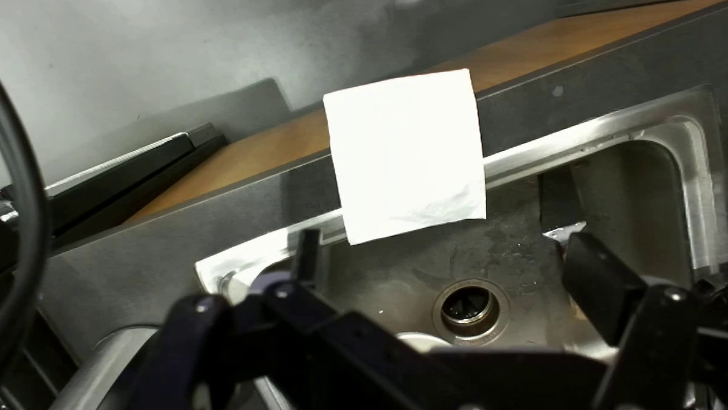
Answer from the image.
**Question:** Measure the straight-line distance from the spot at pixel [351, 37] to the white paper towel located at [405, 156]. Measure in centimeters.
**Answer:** 84.2cm

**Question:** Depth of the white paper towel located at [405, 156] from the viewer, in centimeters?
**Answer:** 43.1cm

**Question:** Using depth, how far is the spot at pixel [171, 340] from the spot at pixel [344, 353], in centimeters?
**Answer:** 3.8cm

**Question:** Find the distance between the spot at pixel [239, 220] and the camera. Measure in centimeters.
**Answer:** 45.7cm

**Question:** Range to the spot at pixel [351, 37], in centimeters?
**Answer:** 117.1cm

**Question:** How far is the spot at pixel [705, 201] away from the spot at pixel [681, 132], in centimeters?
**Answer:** 8.2cm

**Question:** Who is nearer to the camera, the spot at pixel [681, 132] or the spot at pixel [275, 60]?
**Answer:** the spot at pixel [681, 132]

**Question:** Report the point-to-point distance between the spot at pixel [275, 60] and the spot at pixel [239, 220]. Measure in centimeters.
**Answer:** 83.9cm

